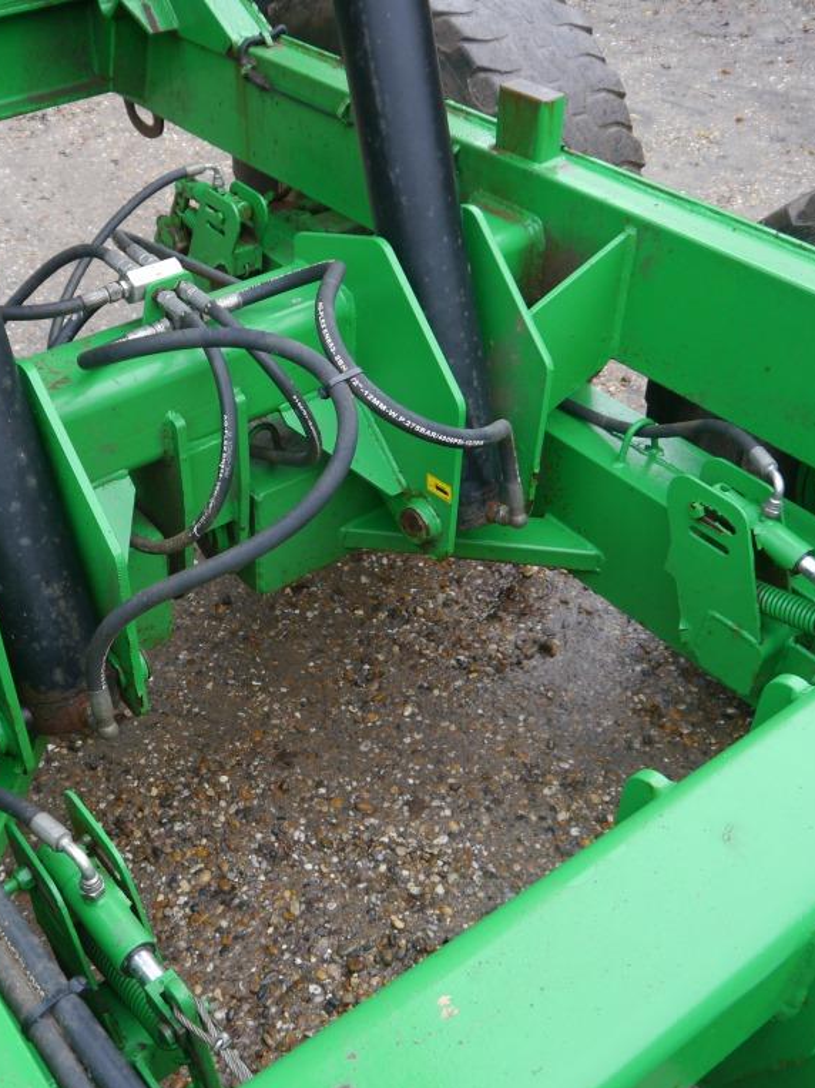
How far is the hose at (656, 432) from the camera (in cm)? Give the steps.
Opposite edges: (565, 399), (783, 511)
True span ≈ 31.2 cm
Span in pixels = √((783 - 565)² + (511 - 399)²) = 245 px
Focal length ≈ 1180 px
Depth = focal length × true span / span in pixels = 1180 × 31.2 / 245 = 150.3 cm
